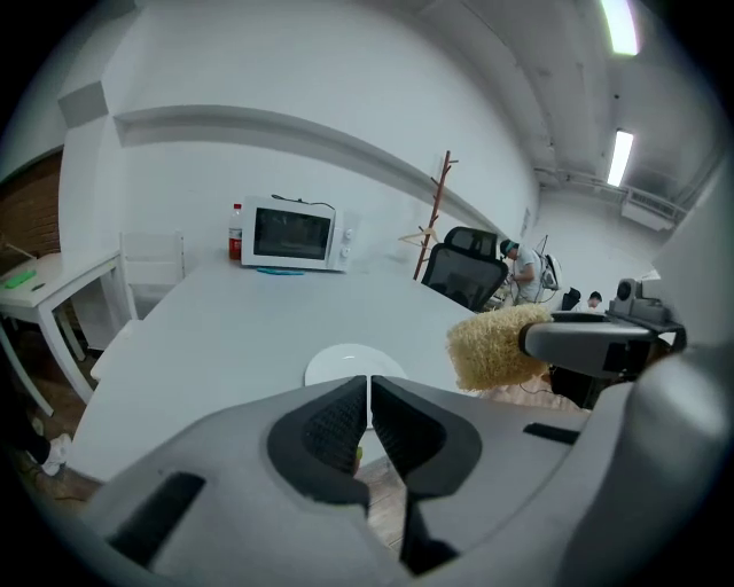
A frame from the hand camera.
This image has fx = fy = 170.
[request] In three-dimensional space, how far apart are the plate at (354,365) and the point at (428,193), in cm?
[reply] Just about 150.9 cm.
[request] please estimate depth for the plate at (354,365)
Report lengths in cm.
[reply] The plate at (354,365) sits about 25.6 cm away.
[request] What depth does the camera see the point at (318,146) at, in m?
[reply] Roughly 0.815 m.
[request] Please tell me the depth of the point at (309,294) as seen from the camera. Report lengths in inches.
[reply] It's roughly 18.6 in from the lens.
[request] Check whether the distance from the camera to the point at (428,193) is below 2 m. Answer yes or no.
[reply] Yes.
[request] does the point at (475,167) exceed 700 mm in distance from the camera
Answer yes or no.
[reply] Yes.
